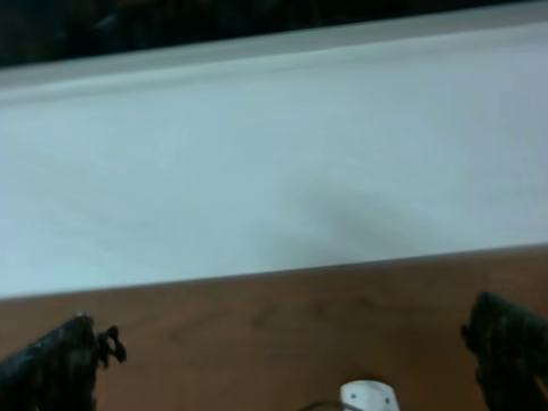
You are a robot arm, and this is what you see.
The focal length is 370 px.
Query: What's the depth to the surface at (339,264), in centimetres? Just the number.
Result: 64.9
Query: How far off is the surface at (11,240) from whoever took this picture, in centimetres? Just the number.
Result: 56.2
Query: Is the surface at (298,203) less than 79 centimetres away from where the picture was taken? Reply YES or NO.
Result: YES
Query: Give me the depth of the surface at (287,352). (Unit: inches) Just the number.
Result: 21.5
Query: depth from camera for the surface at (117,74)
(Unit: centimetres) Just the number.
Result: 42.3
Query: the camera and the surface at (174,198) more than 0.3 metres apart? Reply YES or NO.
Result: YES
